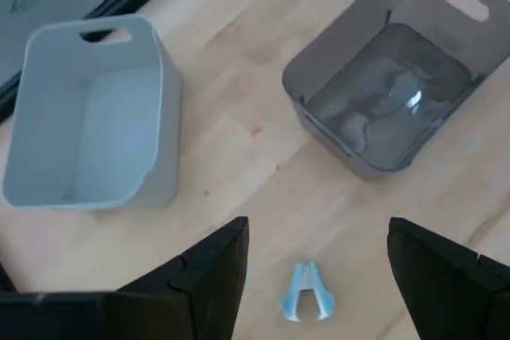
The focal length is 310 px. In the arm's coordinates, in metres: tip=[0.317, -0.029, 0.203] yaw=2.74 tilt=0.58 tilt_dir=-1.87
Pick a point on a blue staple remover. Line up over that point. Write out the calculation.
Blue staple remover: pixel (306, 275)
Spot straight below the gripper: (311, 239)
Error right in the picture ≈ -0.006 m
Error up in the picture ≈ -0.035 m
Picture right, in the arm's axes = (cos(yaw), sin(yaw)) = (cos(2.74), sin(2.74)) = (-0.920, 0.391)
Picture up, in the arm's axes = (-sin(yaw), cos(yaw)) = (-0.391, -0.920)
Move = error right × picture right + error up × picture up = -0.006 × (-0.920, 0.391) + (-0.035) × (-0.391, -0.920) = (0.019, 0.030) m
Target = tip + move = (0.317, -0.029) + (0.019, 0.030) = (0.336, 0.001) m
Distance to move = √(0.019² + 0.030²) = 0.036 m
Lined up to begin with (within 0.02 m)? 0.036 ≥ 0.02, so no
